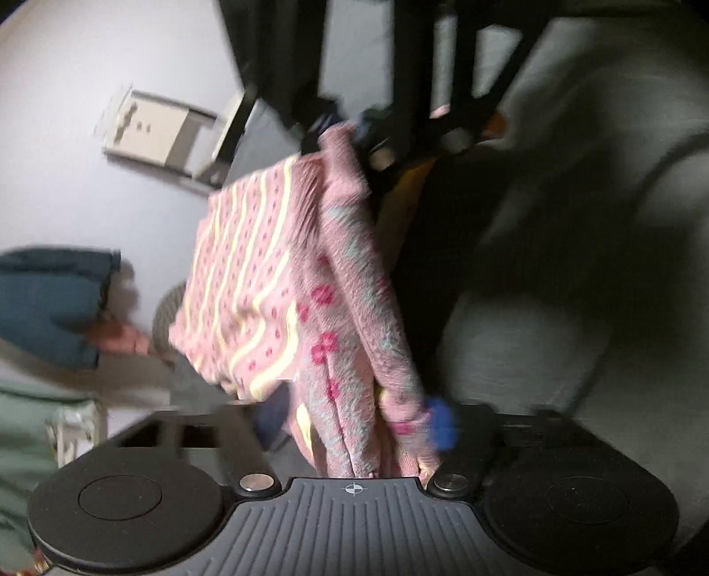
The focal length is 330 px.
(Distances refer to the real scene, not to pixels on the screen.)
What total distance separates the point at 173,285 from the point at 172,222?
1.015 feet

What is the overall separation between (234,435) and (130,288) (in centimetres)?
164.0

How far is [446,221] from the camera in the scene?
20.3cm

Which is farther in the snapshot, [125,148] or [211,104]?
[211,104]

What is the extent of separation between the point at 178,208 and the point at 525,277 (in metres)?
1.670

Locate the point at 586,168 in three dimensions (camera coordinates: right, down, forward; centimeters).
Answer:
(12.3, -6.6, 14.0)

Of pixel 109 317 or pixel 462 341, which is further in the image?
pixel 109 317

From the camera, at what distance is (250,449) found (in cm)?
7.4

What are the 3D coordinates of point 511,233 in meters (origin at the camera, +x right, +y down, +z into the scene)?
(0.086, -0.031, 0.168)

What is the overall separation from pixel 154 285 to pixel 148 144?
688 mm

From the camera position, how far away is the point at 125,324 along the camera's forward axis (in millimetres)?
1115

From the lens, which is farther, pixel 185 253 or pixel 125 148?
pixel 185 253

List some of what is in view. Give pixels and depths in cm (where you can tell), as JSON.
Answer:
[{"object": "pink knit sweater", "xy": [256, 275]}, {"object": "small pale cabinet", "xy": [150, 132], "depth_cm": 124.8}]

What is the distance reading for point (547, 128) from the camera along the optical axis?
160mm

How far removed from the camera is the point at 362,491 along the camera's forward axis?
59 mm

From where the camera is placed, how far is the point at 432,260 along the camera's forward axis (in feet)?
0.666

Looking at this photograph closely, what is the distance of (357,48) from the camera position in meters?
0.395

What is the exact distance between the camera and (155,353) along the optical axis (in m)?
1.317
